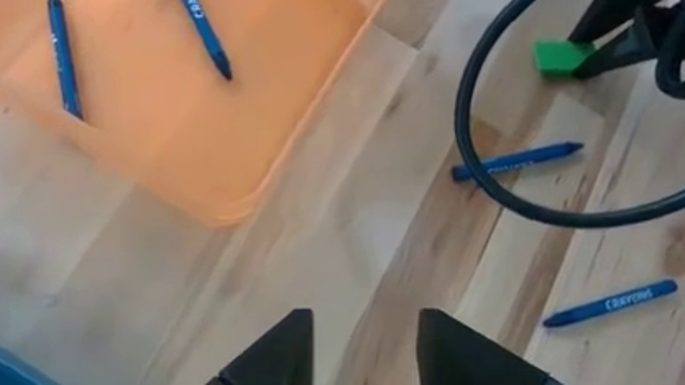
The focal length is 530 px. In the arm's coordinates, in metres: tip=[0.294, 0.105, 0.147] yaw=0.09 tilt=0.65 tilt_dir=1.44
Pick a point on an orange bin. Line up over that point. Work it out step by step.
Orange bin: at (196, 132)
Going straight down, the gripper lands at: (293, 372)
Gap right in the image ≈ -0.055 m
Gap up in the image ≈ 0.124 m
Image right, in the arm's axes = (cos(yaw), sin(yaw)) = (cos(0.09), sin(0.09)) = (0.996, 0.090)
Image up, in the arm's axes = (-sin(yaw), cos(yaw)) = (-0.090, 0.996)
Move = gap right × image right + gap up × image up = -0.055 × (0.996, 0.090) + 0.124 × (-0.090, 0.996) = (-0.066, 0.119) m
Target = tip + move = (0.294, 0.105) + (-0.066, 0.119) = (0.228, 0.224) m
Distance to move = √((-0.066)² + 0.119²) = 0.136 m
Lined up to begin with (within 0.02 m)? 0.136 ≥ 0.02, so no
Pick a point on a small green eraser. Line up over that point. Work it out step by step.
Small green eraser: at (560, 56)
Going straight down, the gripper lands at: (293, 372)
Gap right in the image ≈ 0.165 m
Gap up in the image ≈ 0.193 m
Image right, in the arm's axes = (cos(yaw), sin(yaw)) = (cos(0.09), sin(0.09)) = (0.996, 0.090)
Image up, in the arm's axes = (-sin(yaw), cos(yaw)) = (-0.090, 0.996)
Move = gap right × image right + gap up × image up = 0.165 × (0.996, 0.090) + 0.193 × (-0.090, 0.996) = (0.147, 0.207) m
Target = tip + move = (0.294, 0.105) + (0.147, 0.207) = (0.441, 0.312) m
Distance to move = √(0.147² + 0.207²) = 0.254 m
Lined up to begin with (within 0.02 m)? 0.254 ≥ 0.02, so no
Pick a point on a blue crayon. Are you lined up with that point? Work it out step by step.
Blue crayon: at (623, 301)
Going straight down, the gripper lands at: (293, 372)
Gap right in the image ≈ 0.186 m
Gap up in the image ≈ 0.039 m
Image right, in the arm's axes = (cos(yaw), sin(yaw)) = (cos(0.09), sin(0.09)) = (0.996, 0.090)
Image up, in the arm's axes = (-sin(yaw), cos(yaw)) = (-0.090, 0.996)
Move = gap right × image right + gap up × image up = 0.186 × (0.996, 0.090) + 0.039 × (-0.090, 0.996) = (0.182, 0.056) m
Target = tip + move = (0.294, 0.105) + (0.182, 0.056) = (0.476, 0.161) m
Distance to move = √(0.182² + 0.056²) = 0.190 m
Lined up (within 0.02 m)? 0.190 ≥ 0.02, so no
